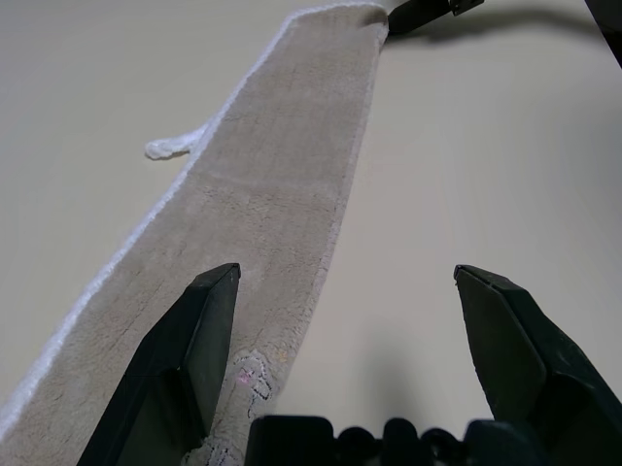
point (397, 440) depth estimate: 0.06 meters
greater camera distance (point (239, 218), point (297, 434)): point (239, 218)
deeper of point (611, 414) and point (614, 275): point (614, 275)
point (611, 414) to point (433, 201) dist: 0.16 meters
